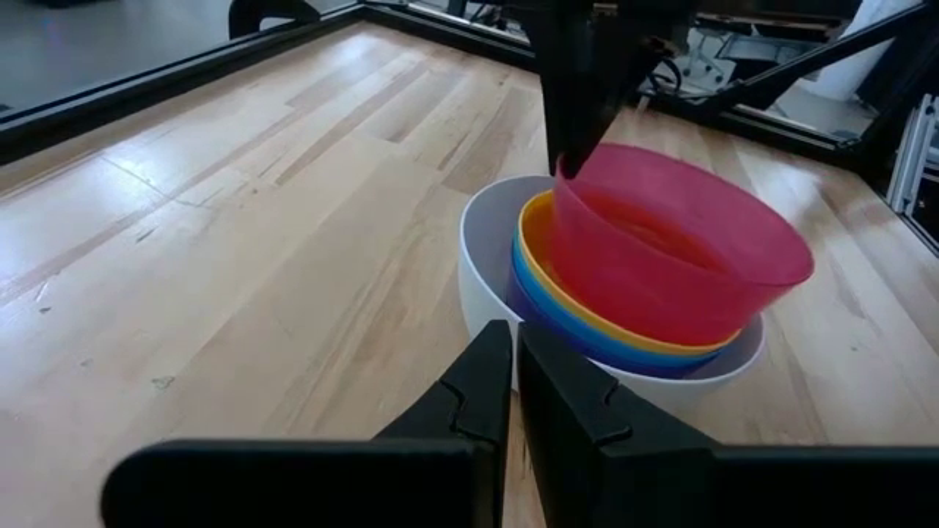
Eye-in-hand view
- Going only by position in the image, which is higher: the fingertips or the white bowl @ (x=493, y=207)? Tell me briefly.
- In the image, the white bowl @ (x=493, y=207) appears higher than the fingertips.
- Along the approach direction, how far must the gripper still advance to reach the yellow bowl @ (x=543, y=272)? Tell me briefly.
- 3.8in more.
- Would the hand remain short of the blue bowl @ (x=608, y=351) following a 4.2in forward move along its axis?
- No
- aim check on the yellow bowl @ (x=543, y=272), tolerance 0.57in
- No
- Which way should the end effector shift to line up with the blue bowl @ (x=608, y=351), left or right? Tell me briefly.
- Right, I think.
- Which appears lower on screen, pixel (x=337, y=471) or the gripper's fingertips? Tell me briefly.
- In the picture, pixel (x=337, y=471) appears lower than the gripper's fingertips.
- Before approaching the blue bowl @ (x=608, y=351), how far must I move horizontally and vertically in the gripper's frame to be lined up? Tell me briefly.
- Move the gripper 1.7in right and 1.6in down.
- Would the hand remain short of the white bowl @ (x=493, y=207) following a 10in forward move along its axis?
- No
